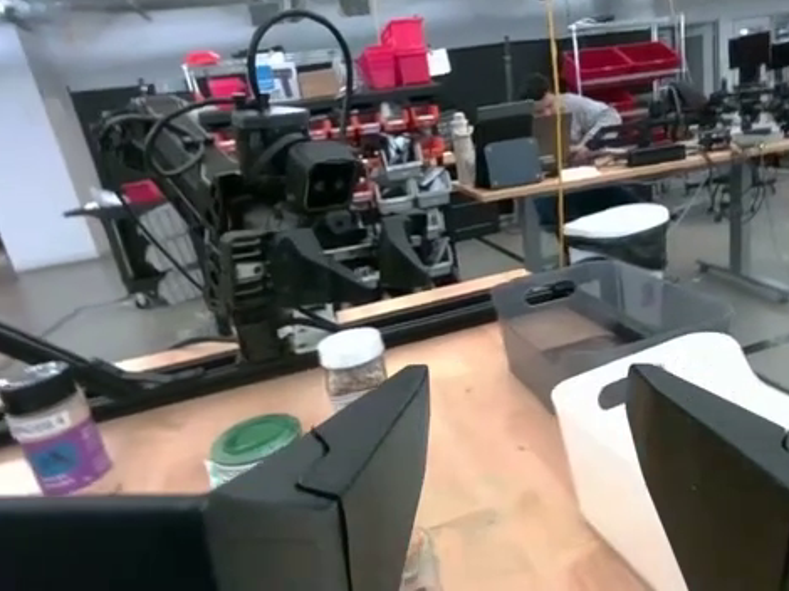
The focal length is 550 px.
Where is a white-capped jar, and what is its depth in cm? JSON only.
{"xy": [350, 350], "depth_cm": 37.3}
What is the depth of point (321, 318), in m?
0.661
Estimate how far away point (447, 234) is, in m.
2.338
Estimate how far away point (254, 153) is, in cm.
45.4
